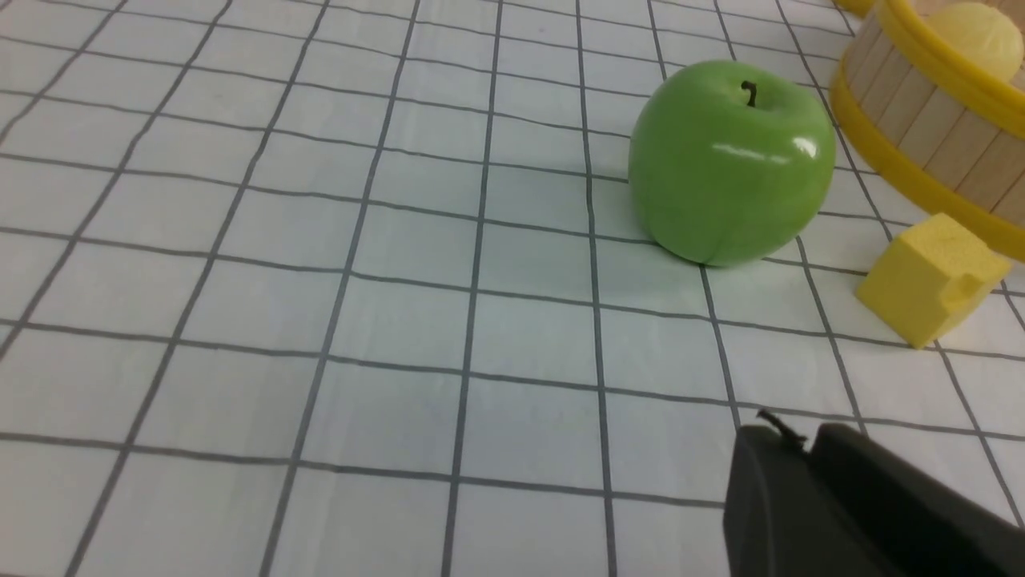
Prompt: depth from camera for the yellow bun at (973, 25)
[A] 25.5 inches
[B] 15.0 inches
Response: [B]

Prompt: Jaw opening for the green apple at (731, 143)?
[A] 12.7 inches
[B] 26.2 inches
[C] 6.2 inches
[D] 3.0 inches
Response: [D]

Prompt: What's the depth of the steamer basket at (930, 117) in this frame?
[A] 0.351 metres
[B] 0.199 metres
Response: [A]

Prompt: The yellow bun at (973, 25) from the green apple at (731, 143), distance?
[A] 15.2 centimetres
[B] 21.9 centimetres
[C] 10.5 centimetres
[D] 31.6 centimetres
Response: [B]

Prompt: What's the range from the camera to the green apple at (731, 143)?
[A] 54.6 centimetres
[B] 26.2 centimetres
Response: [B]

